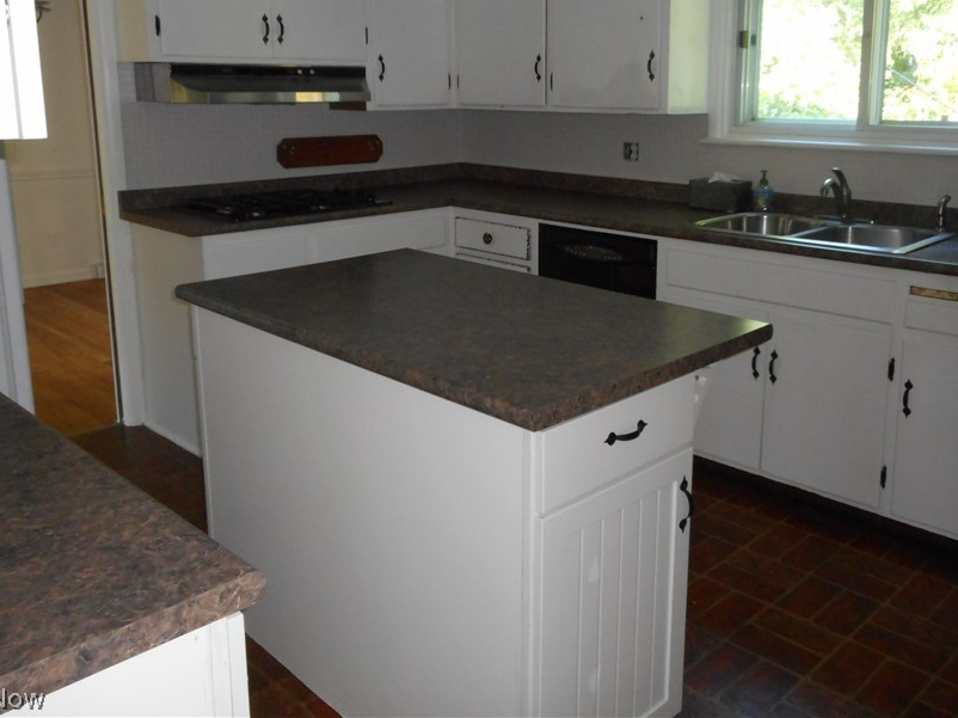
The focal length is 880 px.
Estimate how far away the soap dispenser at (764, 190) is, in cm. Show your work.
Edges: (765, 170), (762, 211)
True size ≈ 17.1 cm
Apparent size = √((765 - 762)² + (211 - 170)²) = 41 px
Distance from the camera = focal length × true size / apparent size = 880 × 17.1 / 41 = 367.0 cm
